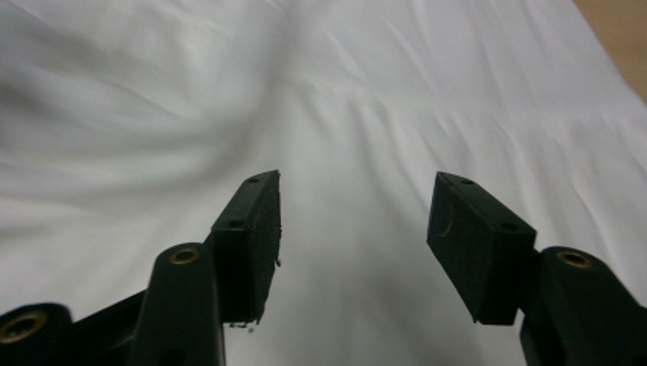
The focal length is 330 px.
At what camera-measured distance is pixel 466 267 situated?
0.081 m

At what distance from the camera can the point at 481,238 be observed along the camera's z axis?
75 millimetres

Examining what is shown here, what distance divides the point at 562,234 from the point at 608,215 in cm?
2.9

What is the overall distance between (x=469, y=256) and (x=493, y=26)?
0.237 metres

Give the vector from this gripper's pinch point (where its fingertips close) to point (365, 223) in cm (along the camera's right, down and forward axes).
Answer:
(1.1, 1.3, 4.7)

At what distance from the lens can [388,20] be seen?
26.0 cm

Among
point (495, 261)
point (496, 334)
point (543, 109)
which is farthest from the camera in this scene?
point (543, 109)

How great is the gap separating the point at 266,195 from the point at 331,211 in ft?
0.248

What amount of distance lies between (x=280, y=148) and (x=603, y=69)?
21.8 cm

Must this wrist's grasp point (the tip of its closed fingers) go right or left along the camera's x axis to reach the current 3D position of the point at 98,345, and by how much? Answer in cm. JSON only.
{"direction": "left", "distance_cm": 5.0}

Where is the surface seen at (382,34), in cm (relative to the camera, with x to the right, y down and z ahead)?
(4.5, -11.2, 24.9)

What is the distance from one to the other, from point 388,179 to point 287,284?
7.3 centimetres

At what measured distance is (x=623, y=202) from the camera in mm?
162

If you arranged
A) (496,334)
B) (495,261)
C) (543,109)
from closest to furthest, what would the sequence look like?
(495,261)
(496,334)
(543,109)

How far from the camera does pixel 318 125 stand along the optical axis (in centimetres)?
19.5

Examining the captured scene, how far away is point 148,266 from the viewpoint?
0.150m

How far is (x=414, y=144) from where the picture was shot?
18.6 centimetres

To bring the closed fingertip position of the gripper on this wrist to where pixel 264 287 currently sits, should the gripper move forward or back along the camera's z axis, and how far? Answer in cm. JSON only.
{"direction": "back", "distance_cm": 2.9}

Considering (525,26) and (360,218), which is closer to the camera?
(360,218)

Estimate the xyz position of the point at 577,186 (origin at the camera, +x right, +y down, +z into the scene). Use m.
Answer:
(0.131, 0.002, 0.169)

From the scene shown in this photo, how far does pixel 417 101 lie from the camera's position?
8.10 inches

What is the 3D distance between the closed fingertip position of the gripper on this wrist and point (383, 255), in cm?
5.0

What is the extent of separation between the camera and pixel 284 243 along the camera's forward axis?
0.155 m

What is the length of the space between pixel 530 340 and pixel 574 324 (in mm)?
15

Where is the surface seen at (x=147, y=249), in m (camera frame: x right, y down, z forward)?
(-0.083, 0.031, 0.155)

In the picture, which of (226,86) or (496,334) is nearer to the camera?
(496,334)

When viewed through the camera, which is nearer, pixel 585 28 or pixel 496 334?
pixel 496 334
